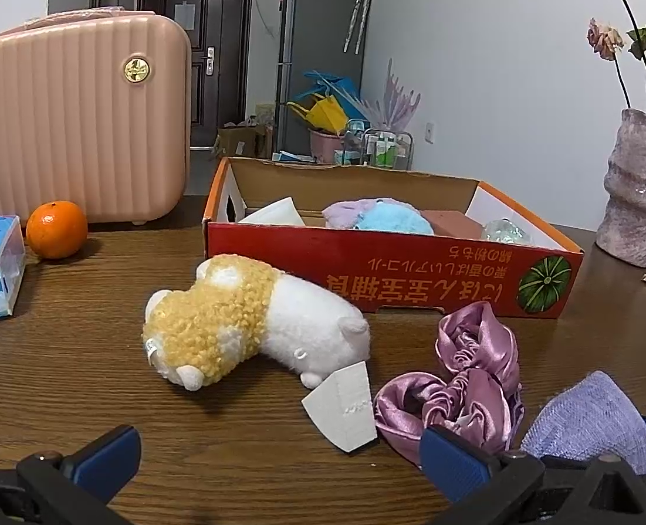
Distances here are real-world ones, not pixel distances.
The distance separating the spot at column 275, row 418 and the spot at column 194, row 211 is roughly 0.353 m.
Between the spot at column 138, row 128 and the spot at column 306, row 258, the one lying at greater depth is the spot at column 138, row 128.
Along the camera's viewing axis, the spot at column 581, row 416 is 0.198 m out.
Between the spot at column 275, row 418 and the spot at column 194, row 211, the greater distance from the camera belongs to the spot at column 194, row 211.
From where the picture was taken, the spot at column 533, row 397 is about 0.273 m away.
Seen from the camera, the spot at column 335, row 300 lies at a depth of 0.268 m.
